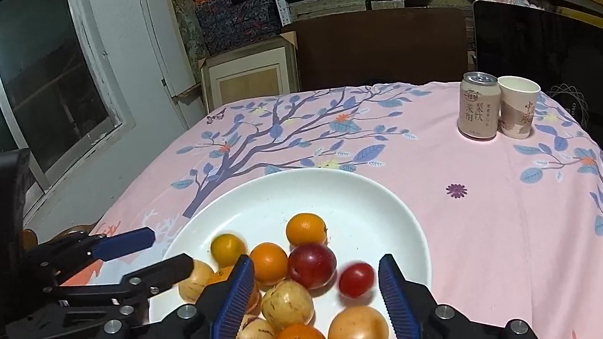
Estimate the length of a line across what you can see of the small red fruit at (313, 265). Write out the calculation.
Real size: about 3.7 cm
Edge pixels: (291, 251), (331, 277)
Apparent size = sqrt((331 - 291)^2 + (277 - 251)^2) = 48 px
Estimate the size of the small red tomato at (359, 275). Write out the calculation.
Real size: about 2.9 cm
Edge pixels: (342, 293), (370, 265)
Apparent size = sqrt((370 - 342)^2 + (293 - 265)^2) = 40 px
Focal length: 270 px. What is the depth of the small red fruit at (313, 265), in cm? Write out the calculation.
Depth = focal length * real size / apparent size = 270 * 3.7 / 48 = 20.8 cm
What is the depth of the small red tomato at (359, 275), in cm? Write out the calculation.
Depth = focal length * real size / apparent size = 270 * 2.9 / 40 = 19.6 cm
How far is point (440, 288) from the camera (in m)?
0.199
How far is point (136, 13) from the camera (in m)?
0.962
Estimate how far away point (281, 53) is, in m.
1.218
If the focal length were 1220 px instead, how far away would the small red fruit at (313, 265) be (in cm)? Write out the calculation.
Depth = focal length * real size / apparent size = 1220 * 3.7 / 48 = 94.0 cm
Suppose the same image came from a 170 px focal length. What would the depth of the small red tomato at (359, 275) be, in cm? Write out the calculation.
Depth = focal length * real size / apparent size = 170 * 2.9 / 40 = 12.3 cm
